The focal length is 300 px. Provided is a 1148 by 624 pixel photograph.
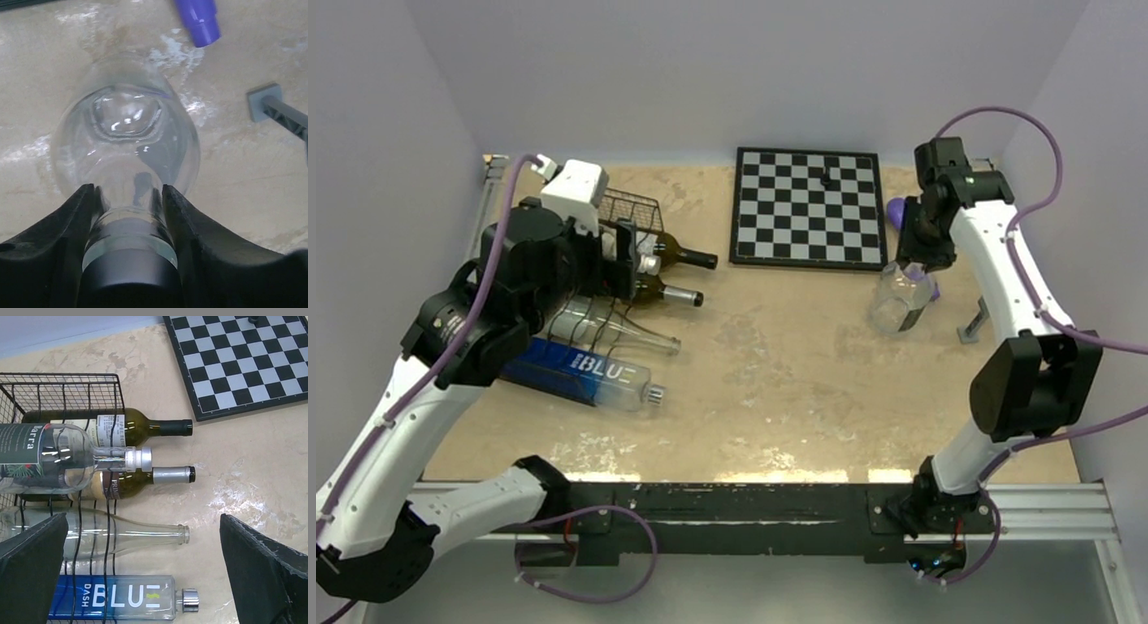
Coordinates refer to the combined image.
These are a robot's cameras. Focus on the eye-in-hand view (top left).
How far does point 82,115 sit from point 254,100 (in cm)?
21.0

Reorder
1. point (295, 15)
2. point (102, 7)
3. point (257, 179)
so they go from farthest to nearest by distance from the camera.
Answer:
point (257, 179), point (295, 15), point (102, 7)

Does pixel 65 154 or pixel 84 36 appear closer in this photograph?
pixel 65 154

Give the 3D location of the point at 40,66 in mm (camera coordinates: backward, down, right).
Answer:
(-278, -84, -109)

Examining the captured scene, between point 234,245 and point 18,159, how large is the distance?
28.4 cm

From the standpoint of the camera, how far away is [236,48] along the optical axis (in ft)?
0.968

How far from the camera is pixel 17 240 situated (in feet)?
0.282

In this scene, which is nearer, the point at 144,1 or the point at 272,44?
the point at 144,1

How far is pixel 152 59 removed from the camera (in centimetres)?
28.9

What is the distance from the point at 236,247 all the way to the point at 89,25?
9.68 inches

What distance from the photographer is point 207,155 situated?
34.2cm

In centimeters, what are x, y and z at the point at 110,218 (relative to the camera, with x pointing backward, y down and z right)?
(-10.3, 2.3, -1.6)

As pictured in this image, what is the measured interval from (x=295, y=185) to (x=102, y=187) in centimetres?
30.9

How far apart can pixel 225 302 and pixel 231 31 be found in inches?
10.61

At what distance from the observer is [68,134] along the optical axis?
0.163 meters

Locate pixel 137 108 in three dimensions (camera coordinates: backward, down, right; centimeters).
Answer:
(-16.1, -2.4, -0.9)

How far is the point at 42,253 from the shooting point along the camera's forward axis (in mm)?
69

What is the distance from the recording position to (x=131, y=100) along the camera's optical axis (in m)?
0.161

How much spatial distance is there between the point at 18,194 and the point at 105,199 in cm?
24.7

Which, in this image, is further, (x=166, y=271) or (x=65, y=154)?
(x=65, y=154)

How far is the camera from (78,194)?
0.137 metres

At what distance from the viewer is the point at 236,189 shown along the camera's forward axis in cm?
36.6

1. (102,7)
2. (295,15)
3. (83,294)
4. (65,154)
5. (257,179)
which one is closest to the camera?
(83,294)
